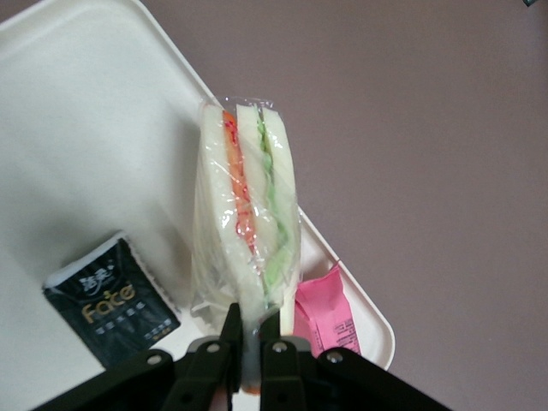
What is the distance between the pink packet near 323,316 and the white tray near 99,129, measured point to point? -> They're about 209 mm apart.
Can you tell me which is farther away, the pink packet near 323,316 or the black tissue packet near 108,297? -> The pink packet is deeper.
